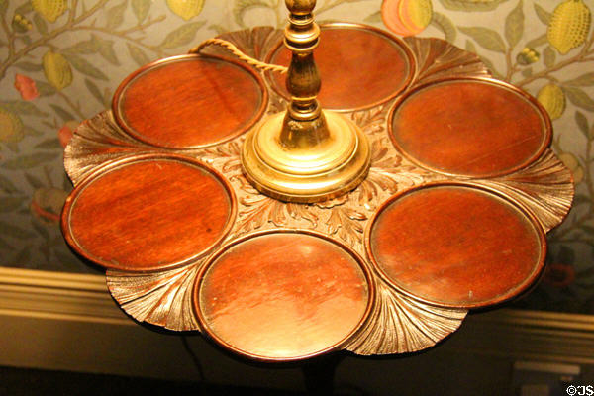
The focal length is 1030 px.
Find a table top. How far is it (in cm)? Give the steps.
Pixel: (344, 246)
Edges: (66, 206), (569, 190)
Span in the image = √((569 - 66)² + (206 - 190)²) = 503 px
True span ≈ 58.1 cm
Distance = focal length × true span / span in the image = 1030 × 58.1 / 503 = 119.0 cm
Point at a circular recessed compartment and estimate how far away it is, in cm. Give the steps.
Pixel: (456, 245)
Edges: (365, 235), (544, 254)
Span in the image = √((544 - 365)² + (254 - 235)²) = 180 px
True span ≈ 19.9 cm
Distance = focal length × true span / span in the image = 1030 × 19.9 / 180 = 113.9 cm
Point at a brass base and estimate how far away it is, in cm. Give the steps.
Pixel: (306, 160)
Edges: (242, 163), (370, 158)
Span in the image = √((370 - 242)² + (163 - 158)²) = 128 px
True span ≈ 15.0 cm
Distance = focal length × true span / span in the image = 1030 × 15.0 / 128 = 120.7 cm
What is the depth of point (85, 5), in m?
1.530
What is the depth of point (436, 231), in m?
1.167
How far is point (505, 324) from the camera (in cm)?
169.8
